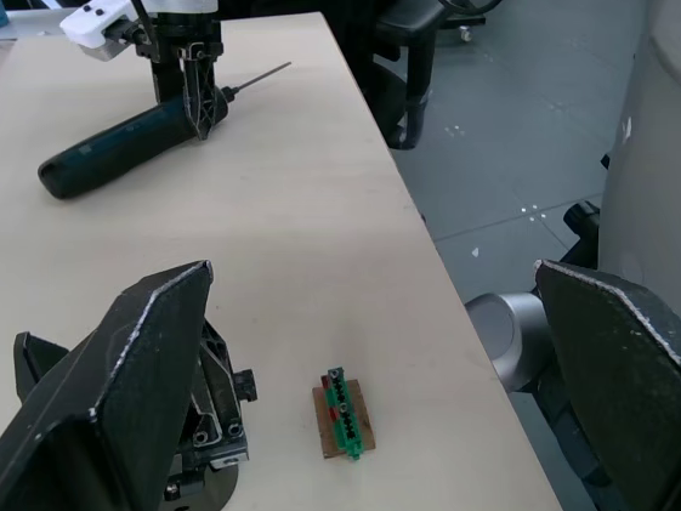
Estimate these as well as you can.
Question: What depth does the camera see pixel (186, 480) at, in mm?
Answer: 185 mm.

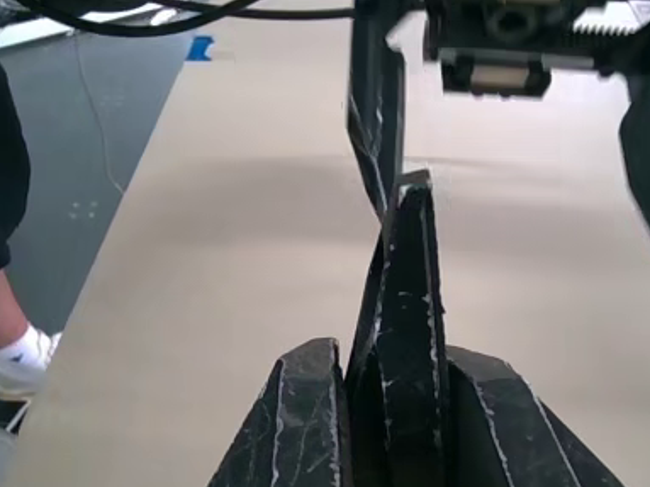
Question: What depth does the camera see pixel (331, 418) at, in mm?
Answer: 67 mm.

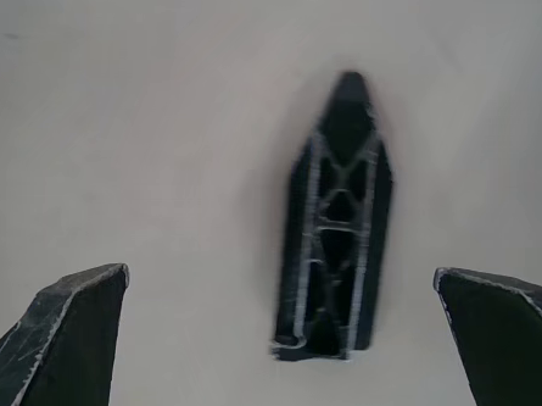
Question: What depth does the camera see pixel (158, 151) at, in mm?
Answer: 144 mm.

